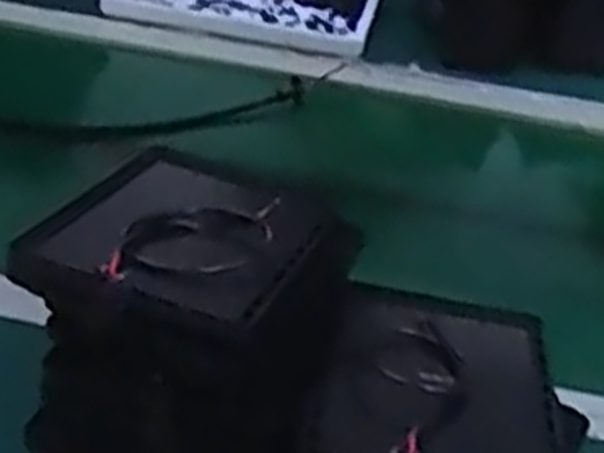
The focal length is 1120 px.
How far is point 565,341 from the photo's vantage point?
1802mm

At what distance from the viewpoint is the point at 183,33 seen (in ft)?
3.785

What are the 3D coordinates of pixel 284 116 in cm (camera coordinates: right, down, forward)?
(-1.7, -10.6, 107.4)

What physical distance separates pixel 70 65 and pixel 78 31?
22.5 centimetres

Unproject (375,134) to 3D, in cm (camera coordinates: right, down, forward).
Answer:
(7.5, -9.5, 114.5)

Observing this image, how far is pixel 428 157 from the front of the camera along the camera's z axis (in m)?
1.209

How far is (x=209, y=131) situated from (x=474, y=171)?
35.0 centimetres

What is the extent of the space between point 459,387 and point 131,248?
0.573ft

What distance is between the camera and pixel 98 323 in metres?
0.505

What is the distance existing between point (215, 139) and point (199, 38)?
14.0 cm

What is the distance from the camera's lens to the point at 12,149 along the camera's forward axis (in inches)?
43.04

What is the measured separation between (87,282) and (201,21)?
0.716 metres

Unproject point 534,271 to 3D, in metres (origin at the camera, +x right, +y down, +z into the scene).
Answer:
(0.368, 0.070, 1.777)

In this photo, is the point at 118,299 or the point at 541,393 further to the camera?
the point at 541,393

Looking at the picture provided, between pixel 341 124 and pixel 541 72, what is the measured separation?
0.778 feet

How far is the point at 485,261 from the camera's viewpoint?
176.1 cm

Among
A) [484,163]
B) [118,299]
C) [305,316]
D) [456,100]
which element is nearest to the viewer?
[118,299]

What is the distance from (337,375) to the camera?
0.550m

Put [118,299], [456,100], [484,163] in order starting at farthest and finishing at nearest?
[484,163]
[456,100]
[118,299]

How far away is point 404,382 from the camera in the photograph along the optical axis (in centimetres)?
56.8

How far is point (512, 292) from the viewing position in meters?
1.793
